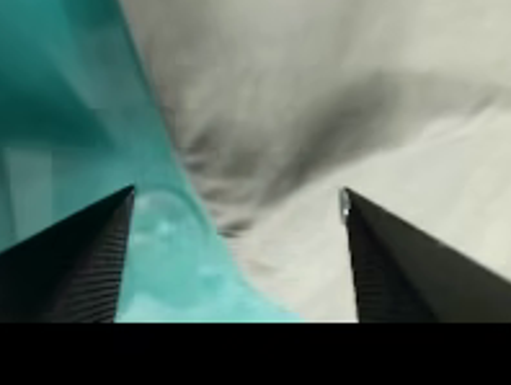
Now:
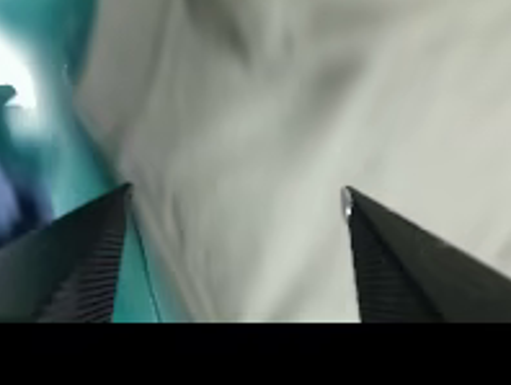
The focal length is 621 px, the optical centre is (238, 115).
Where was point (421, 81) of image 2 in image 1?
out of view
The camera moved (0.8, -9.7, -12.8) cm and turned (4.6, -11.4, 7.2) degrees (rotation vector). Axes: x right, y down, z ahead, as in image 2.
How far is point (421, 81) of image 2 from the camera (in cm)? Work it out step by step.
Match in image 1: out of view, so can't triangulate
Depth by eye ≈ 29.6 cm
